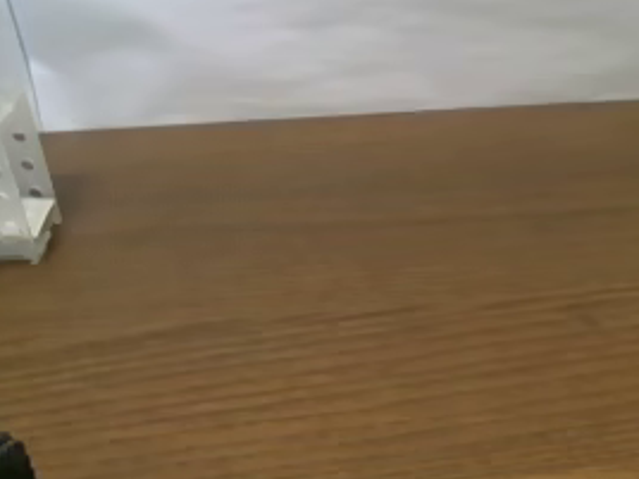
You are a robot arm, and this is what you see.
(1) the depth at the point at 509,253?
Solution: Roughly 45.2 cm
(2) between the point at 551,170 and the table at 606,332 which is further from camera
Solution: The point at 551,170
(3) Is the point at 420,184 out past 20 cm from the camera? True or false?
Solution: True
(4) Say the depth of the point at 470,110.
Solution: Roughly 63.1 cm
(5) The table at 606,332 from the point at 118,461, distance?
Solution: Roughly 23.9 cm
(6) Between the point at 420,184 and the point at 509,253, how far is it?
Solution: Roughly 10.0 cm
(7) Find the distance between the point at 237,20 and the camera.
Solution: Roughly 59.8 cm
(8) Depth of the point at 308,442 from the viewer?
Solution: Roughly 33.9 cm
